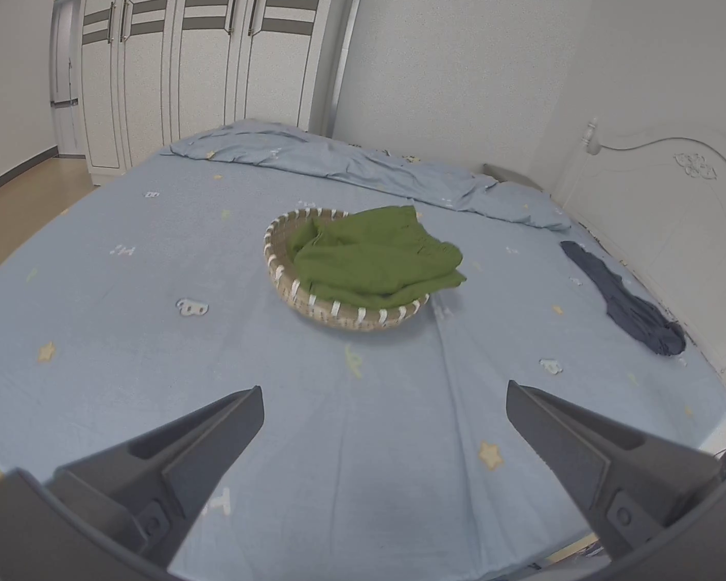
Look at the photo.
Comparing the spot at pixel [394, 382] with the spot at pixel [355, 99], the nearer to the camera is the spot at pixel [394, 382].
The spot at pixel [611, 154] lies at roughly 3.0 feet from the camera.
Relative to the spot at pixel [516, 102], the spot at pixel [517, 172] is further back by 1.1 feet.
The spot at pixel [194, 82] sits 3.3 feet from the camera.
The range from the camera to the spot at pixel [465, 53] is 4.0 feet.
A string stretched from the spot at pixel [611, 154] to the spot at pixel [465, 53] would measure 3.6 feet.
